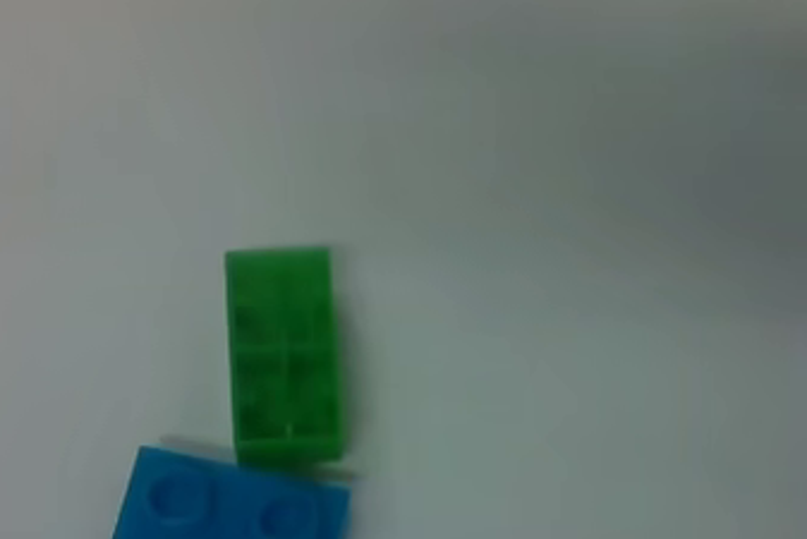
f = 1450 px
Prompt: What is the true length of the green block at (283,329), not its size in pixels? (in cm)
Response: about 3.3 cm

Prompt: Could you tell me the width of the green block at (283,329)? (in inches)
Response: about 0.6 in

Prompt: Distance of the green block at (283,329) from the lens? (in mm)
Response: about 211 mm

